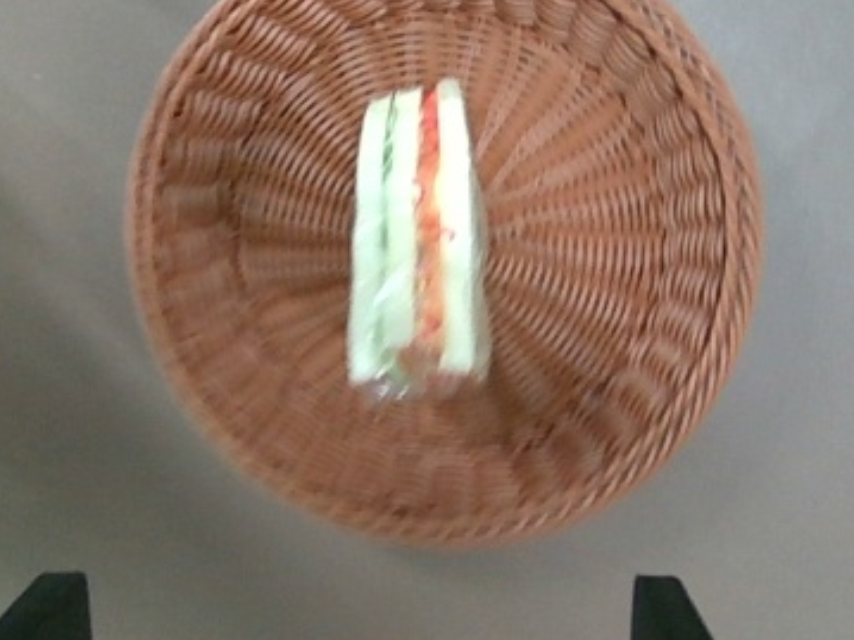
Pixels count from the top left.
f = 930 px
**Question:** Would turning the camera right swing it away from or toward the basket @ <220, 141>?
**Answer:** away from

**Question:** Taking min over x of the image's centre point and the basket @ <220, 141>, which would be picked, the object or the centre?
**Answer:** the object

